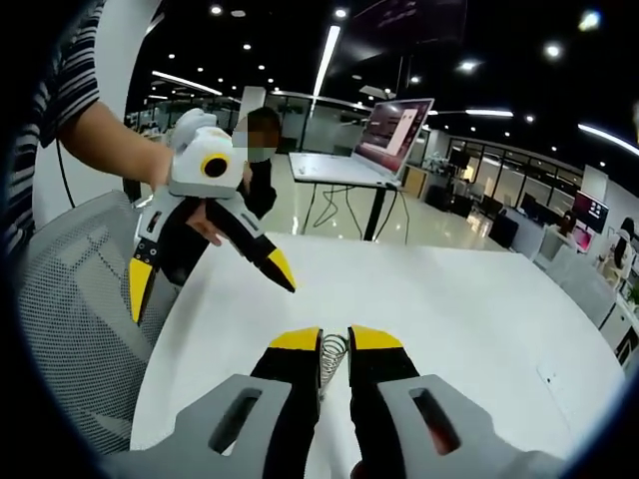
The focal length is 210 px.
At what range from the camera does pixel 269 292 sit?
0.997ft

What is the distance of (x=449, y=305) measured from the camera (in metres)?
0.339

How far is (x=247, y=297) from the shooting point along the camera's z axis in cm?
28.4

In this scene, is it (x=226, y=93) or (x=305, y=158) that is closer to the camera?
(x=305, y=158)

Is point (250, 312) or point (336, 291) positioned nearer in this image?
point (250, 312)

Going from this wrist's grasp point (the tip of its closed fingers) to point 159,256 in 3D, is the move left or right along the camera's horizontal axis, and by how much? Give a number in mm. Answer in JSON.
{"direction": "left", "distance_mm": 141}

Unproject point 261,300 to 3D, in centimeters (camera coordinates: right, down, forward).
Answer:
(-9.6, 9.2, 28.6)

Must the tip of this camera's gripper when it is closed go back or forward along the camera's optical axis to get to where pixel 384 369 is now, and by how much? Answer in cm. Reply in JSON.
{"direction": "back", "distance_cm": 6.0}

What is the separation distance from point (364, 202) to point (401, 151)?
3.123 metres

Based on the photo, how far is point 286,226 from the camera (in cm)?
238.3

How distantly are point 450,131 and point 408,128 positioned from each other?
614.5 centimetres

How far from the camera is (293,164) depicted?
522 millimetres

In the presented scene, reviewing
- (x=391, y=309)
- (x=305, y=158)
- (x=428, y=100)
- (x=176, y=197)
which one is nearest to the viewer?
(x=176, y=197)

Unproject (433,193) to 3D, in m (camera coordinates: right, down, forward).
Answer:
(2.556, -1.061, 4.598)

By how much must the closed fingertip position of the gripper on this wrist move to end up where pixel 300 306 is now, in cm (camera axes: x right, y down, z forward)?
(-4.4, 3.9, 16.7)

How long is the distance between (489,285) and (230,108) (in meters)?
6.302

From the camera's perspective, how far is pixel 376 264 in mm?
434

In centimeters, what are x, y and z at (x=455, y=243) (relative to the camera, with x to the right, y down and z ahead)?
(202.0, 11.1, 292.1)

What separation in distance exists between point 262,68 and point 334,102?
214.8 centimetres

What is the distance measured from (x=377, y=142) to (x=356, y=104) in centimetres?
543.0

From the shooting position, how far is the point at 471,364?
21.5 centimetres

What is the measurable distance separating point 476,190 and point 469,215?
736 millimetres

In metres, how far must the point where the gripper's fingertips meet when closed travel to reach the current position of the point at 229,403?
0.090

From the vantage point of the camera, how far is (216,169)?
16.8cm

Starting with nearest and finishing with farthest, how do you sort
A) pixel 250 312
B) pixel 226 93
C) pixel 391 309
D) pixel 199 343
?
pixel 199 343 → pixel 250 312 → pixel 391 309 → pixel 226 93

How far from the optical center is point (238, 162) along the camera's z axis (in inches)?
7.02

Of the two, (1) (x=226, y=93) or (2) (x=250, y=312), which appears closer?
(2) (x=250, y=312)
